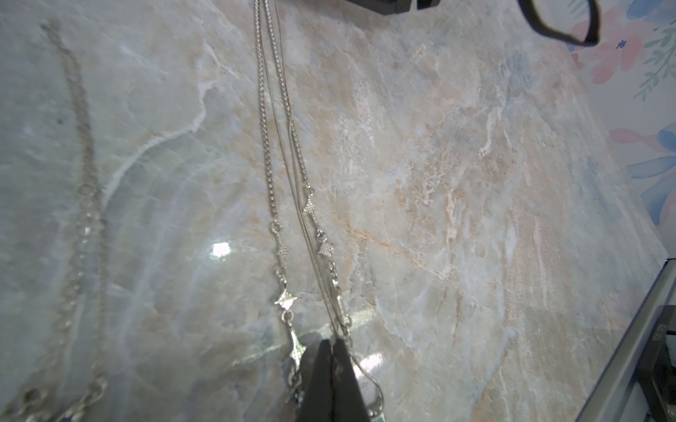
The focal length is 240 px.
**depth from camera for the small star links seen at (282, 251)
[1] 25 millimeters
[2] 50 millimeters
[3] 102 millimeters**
[3]

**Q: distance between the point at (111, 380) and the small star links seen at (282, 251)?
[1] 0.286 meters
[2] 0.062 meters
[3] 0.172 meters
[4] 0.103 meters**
[2]

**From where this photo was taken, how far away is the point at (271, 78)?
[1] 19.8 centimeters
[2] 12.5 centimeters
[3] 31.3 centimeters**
[2]

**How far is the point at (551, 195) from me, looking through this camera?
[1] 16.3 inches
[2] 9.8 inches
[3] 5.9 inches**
[2]

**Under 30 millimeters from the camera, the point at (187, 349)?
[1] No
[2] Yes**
[1]

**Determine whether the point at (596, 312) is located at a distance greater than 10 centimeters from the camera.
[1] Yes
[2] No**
[1]

